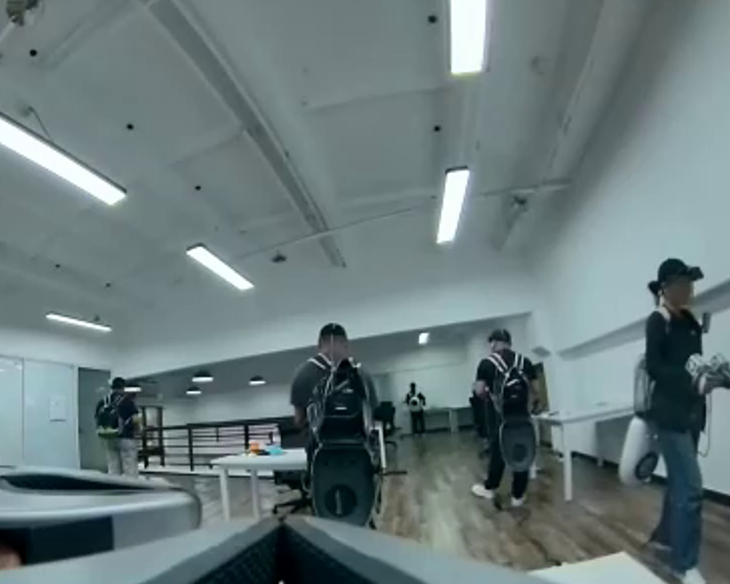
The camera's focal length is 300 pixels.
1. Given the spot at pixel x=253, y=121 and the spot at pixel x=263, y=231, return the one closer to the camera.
spot at pixel x=253, y=121
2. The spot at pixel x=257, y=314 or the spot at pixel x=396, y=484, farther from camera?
spot at pixel x=257, y=314
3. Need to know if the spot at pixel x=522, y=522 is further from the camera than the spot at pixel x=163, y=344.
no
